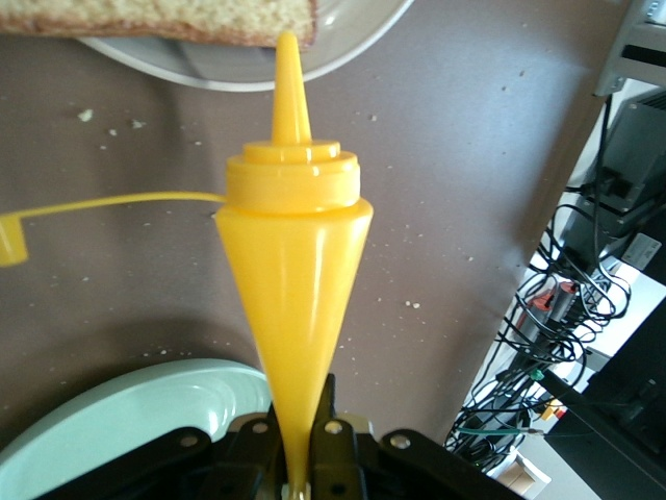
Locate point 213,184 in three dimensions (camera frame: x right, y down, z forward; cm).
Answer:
(-6.2, -3.4, 20.6)

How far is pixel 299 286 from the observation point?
10.4 cm

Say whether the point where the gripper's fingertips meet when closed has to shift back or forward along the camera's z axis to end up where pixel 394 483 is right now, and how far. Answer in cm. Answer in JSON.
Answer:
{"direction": "back", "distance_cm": 5.8}

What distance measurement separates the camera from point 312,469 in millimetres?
101

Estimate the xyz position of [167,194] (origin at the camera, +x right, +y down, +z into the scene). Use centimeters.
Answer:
(-8.1, -2.8, 19.3)

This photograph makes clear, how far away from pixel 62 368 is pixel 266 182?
18.6 cm

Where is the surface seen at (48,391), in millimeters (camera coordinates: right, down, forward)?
(-154, 75, 214)

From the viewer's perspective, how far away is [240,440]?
11.2 cm

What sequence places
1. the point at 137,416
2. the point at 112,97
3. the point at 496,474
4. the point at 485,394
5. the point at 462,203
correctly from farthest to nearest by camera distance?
the point at 496,474 → the point at 485,394 → the point at 462,203 → the point at 137,416 → the point at 112,97

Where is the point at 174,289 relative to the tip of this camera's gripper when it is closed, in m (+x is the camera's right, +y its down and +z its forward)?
(-0.080, -0.039, 0.063)

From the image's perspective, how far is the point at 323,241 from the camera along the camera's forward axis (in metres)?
0.102

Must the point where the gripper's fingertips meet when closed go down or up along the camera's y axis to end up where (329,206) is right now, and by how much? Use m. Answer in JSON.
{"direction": "up", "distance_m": 0.071}

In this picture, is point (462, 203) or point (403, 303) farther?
point (403, 303)

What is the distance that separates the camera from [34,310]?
18.7cm

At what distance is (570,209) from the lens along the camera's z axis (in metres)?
0.524

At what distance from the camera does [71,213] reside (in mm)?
173

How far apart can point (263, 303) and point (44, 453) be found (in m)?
0.220

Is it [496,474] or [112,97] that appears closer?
[112,97]

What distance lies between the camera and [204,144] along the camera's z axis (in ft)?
0.627

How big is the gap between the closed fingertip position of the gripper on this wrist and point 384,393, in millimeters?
359

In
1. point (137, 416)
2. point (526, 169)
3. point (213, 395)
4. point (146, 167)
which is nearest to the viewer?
point (146, 167)

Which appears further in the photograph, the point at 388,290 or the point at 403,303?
the point at 403,303

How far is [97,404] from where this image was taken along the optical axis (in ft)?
0.677

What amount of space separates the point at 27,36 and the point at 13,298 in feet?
0.363

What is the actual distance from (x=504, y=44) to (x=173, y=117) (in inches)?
8.93

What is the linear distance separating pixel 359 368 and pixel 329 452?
0.320 metres

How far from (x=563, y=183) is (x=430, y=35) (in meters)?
0.314
